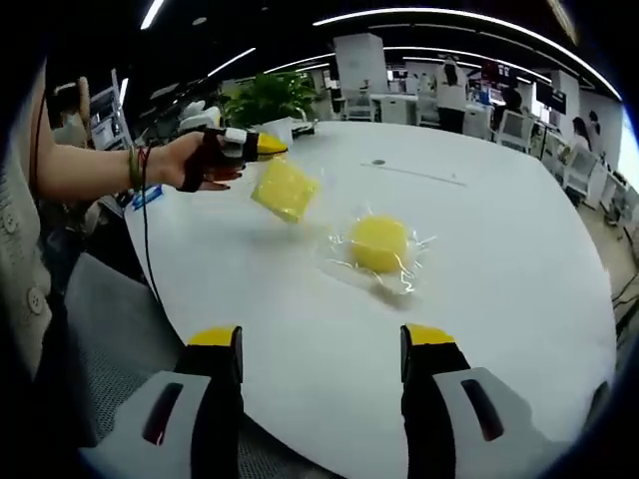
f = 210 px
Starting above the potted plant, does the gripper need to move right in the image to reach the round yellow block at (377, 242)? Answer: yes
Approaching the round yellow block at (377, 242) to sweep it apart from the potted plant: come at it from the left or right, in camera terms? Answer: left
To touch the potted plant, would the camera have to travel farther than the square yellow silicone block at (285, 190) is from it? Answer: yes
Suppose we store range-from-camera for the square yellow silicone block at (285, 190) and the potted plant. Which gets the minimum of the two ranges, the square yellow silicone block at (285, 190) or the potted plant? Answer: the square yellow silicone block
